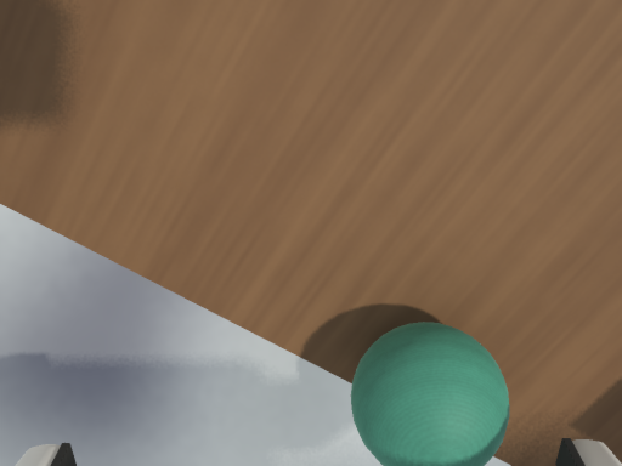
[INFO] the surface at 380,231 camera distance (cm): 14.6
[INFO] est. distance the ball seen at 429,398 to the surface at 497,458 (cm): 7.3
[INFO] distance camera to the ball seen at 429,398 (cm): 12.5
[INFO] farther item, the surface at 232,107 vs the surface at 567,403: surface at 567,403
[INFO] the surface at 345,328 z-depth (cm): 15.9
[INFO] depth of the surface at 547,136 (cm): 13.4
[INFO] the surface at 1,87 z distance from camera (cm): 13.1
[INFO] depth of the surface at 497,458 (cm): 18.0
